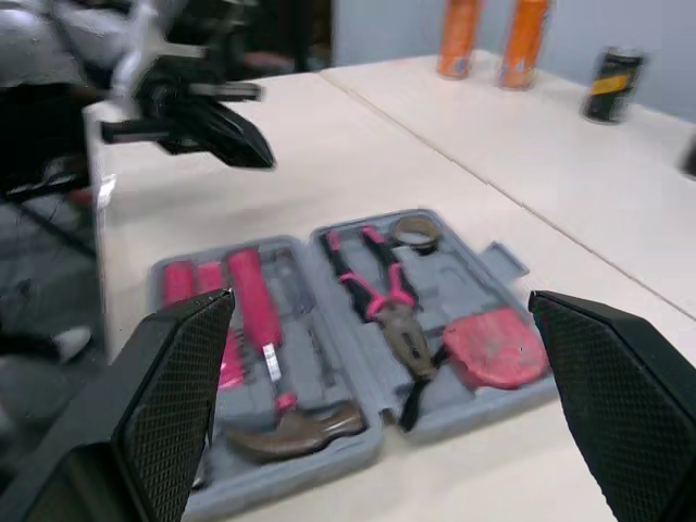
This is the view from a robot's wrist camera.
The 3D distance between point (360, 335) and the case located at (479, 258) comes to 120 mm.
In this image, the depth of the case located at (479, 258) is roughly 330 mm.
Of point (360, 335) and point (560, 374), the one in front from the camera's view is point (560, 374).
